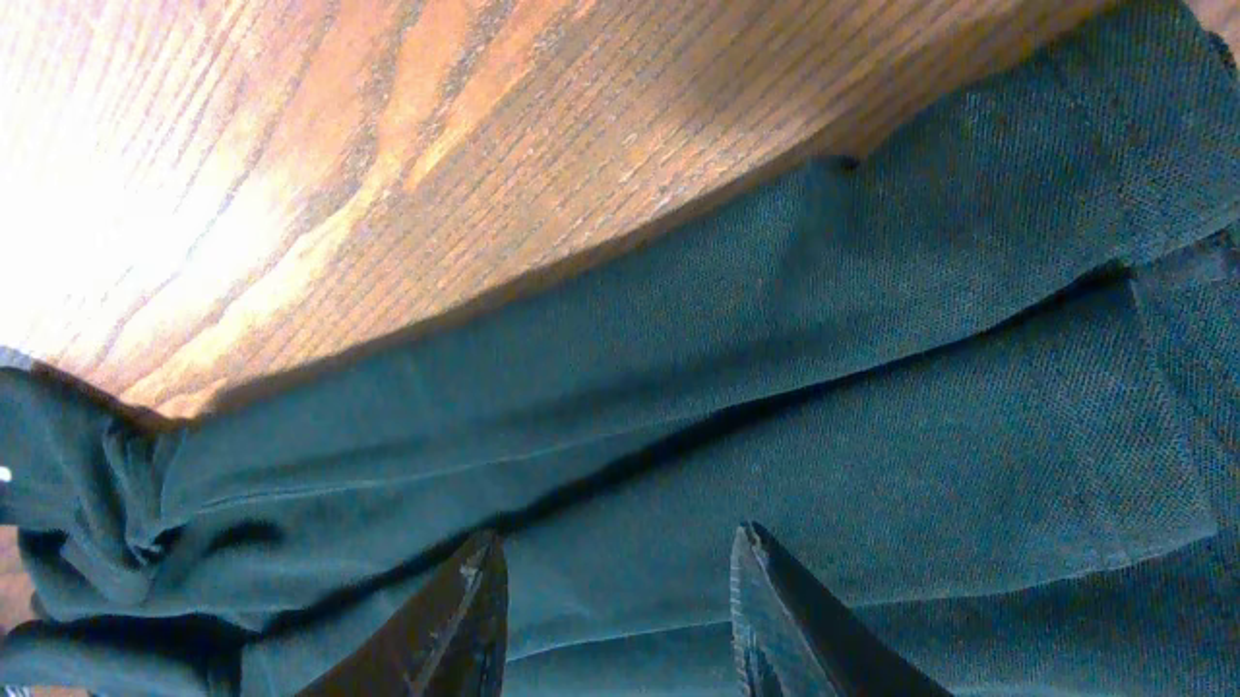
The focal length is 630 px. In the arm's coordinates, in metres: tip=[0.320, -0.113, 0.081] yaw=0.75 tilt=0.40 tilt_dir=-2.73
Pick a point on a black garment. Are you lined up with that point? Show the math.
Black garment: pixel (905, 364)
Spot straight below the gripper: (738, 380)
Offset right in the image ≈ 0.042 m
Offset up in the image ≈ 0.010 m
Image right, in the arm's axes = (cos(yaw), sin(yaw)) = (cos(0.75), sin(0.75)) = (0.732, 0.682)
Image up, in the arm's axes = (-sin(yaw), cos(yaw)) = (-0.682, 0.732)
Move = offset right × image right + offset up × image up = 0.042 × (0.732, 0.682) + 0.010 × (-0.682, 0.732) = (0.024, 0.036) m
Goal = tip + move = (0.320, -0.113) + (0.024, 0.036) = (0.344, -0.077) m
Length of the move = √(0.024² + 0.036²) = 0.043 m
Lined up (within 0.02 m)? 0.043 ≥ 0.02, so no
